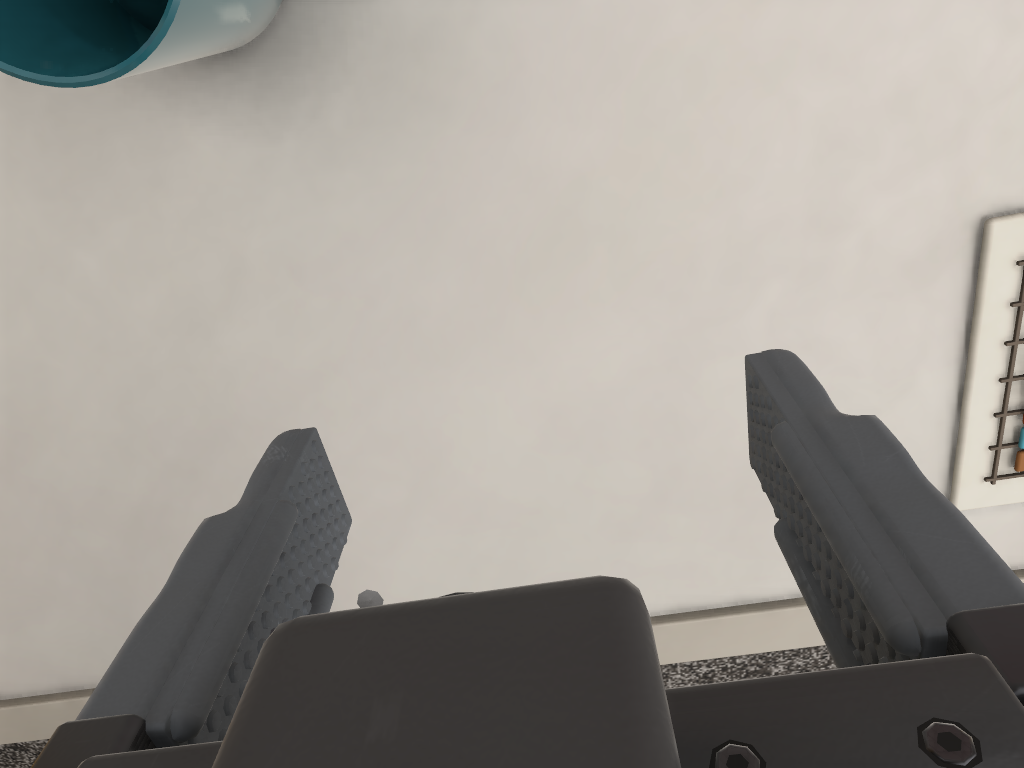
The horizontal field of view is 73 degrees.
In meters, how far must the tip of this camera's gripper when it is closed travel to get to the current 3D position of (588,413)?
0.24

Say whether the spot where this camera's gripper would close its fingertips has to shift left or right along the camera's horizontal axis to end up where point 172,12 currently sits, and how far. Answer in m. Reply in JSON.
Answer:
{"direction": "left", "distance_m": 0.103}

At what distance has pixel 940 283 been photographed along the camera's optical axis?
35.0 centimetres

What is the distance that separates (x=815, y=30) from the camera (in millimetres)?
297

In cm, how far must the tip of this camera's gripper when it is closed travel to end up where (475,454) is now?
25.0

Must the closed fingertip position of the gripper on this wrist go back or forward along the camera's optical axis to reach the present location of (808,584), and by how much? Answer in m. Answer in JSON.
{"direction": "back", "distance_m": 0.039}

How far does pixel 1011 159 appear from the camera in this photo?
0.32m

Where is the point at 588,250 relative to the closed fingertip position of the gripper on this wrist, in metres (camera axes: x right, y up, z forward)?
(0.033, 0.080, 0.187)

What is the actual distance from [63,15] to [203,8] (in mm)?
77

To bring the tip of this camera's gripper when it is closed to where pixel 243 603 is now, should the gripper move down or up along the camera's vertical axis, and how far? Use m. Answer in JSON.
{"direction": "down", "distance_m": 0.022}

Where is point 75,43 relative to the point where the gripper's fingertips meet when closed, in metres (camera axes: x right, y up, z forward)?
(-0.159, 0.134, 0.087)

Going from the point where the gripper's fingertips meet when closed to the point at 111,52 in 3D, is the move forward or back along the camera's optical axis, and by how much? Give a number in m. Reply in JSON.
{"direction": "forward", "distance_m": 0.095}

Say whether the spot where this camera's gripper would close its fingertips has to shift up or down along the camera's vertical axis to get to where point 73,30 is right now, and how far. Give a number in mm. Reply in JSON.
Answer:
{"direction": "up", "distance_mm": 142}

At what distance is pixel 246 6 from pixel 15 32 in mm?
74

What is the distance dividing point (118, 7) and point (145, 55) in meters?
0.11

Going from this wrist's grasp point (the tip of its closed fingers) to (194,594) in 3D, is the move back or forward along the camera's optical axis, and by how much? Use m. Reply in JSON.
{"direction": "back", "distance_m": 0.046}

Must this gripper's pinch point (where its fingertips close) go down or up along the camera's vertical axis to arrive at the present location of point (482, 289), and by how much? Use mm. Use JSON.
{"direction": "up", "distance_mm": 62}

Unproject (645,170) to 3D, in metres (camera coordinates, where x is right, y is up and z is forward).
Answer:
(0.063, 0.101, 0.326)

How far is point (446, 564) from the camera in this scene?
0.45 meters

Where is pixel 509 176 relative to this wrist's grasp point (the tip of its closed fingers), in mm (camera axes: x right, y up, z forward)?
(-6, 112, 171)
